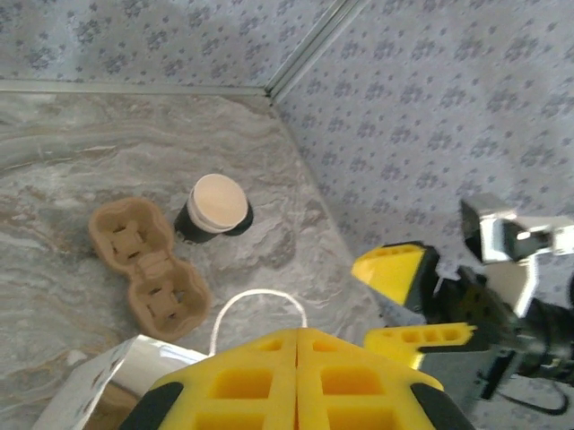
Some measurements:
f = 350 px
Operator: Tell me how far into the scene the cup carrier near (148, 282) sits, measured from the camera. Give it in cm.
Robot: 50.0 cm
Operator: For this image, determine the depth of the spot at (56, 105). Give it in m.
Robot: 0.573 m
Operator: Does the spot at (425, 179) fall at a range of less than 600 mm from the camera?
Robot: nope
